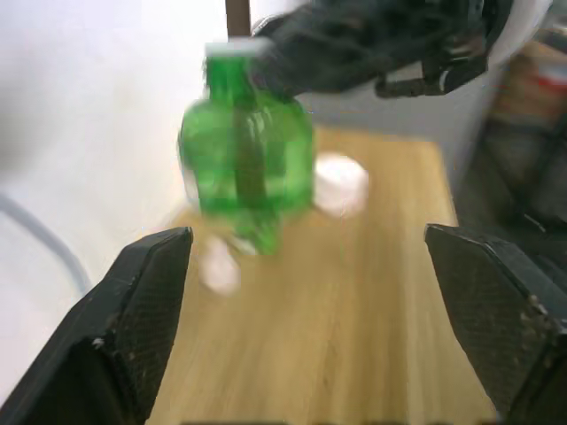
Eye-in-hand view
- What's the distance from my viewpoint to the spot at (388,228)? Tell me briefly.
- The spot at (388,228) has a depth from the camera of 374 millimeters.
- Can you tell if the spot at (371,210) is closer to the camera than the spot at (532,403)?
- No.
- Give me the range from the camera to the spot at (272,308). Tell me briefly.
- The spot at (272,308) has a depth from the camera of 290 millimeters.
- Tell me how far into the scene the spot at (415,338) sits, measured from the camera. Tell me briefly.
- The spot at (415,338) is at a depth of 275 millimeters.
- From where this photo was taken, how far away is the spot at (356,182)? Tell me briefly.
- Measured from the camera, the spot at (356,182) is 402 millimeters away.
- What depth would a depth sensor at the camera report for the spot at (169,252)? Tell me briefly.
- The spot at (169,252) sits 84 millimeters from the camera.
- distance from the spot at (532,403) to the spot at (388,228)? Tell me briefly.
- Measured in 3D, the distance from the spot at (532,403) to the spot at (388,228) is 321 millimeters.
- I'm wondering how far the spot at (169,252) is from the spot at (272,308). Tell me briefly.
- The spot at (272,308) and the spot at (169,252) are 219 millimeters apart.
